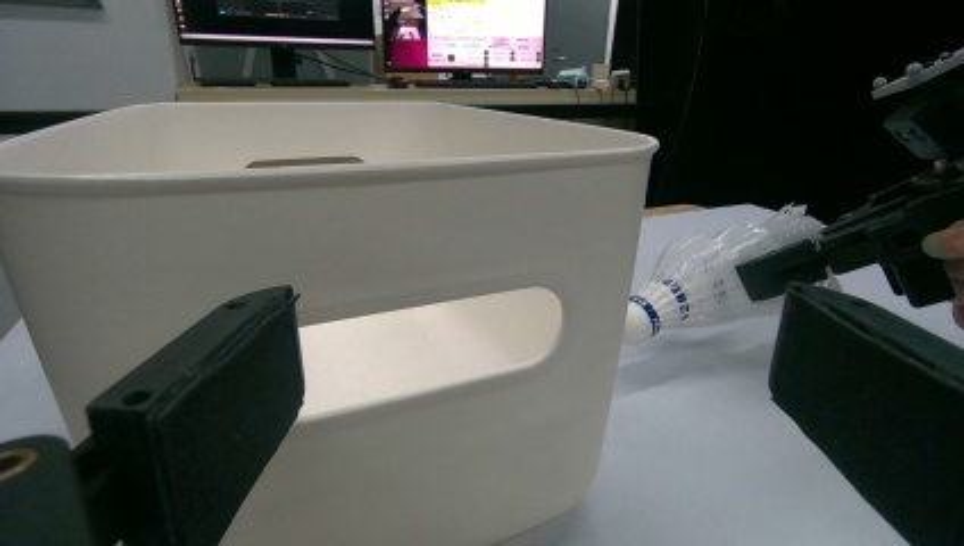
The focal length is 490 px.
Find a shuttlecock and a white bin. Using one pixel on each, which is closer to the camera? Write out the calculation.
Shuttlecock: at (692, 294), depth ≈ 28.8 cm
White bin: at (451, 246), depth ≈ 12.2 cm
Comparison: 12.2 < 28.8
Answer: white bin
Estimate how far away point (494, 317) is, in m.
0.289
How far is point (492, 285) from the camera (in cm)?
13.1
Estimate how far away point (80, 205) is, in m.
0.091
